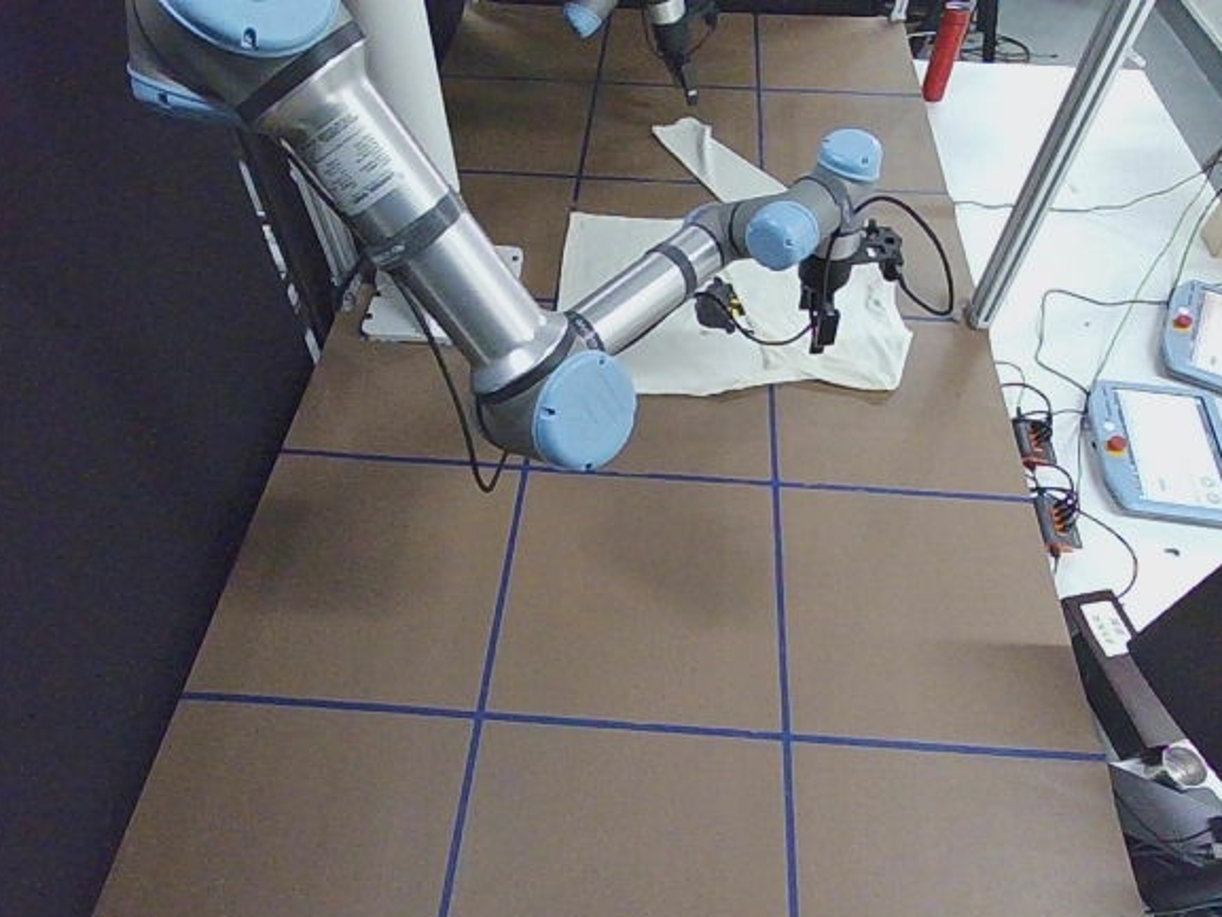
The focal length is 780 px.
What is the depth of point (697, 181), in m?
1.70
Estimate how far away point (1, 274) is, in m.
0.74
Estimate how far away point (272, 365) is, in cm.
131.3
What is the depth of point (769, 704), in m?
1.03
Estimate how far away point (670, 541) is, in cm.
117.2
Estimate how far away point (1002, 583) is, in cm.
112.8
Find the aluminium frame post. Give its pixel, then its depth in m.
(1091, 68), 1.059 m
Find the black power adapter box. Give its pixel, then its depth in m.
(1129, 716), 1.067 m
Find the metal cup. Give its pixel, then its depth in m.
(1182, 765), 1.062 m
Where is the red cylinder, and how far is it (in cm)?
(951, 34), 196.0 cm
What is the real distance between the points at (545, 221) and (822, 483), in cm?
82.6
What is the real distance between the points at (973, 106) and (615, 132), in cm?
99.4
